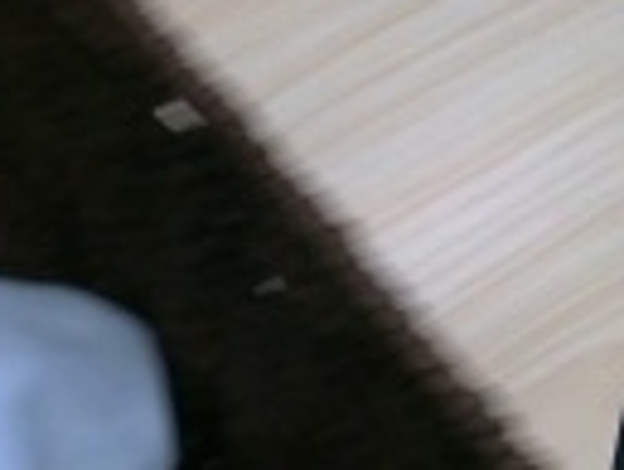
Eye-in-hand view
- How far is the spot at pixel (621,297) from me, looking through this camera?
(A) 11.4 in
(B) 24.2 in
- (A) 11.4 in
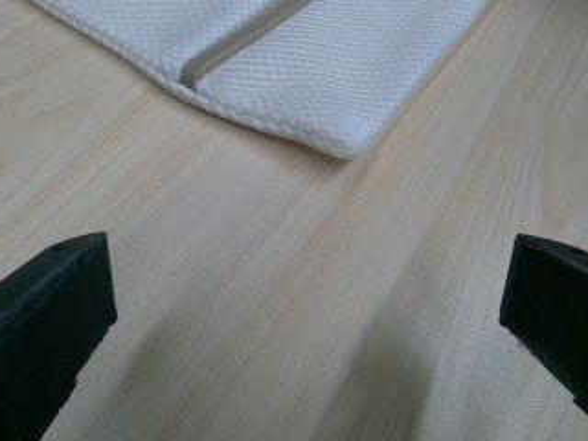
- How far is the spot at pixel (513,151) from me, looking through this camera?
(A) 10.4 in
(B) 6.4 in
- (B) 6.4 in
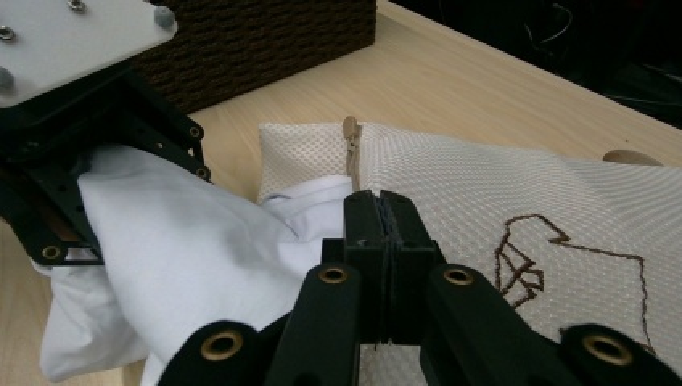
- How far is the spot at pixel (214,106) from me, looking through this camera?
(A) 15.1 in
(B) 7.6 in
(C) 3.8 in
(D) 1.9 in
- (A) 15.1 in
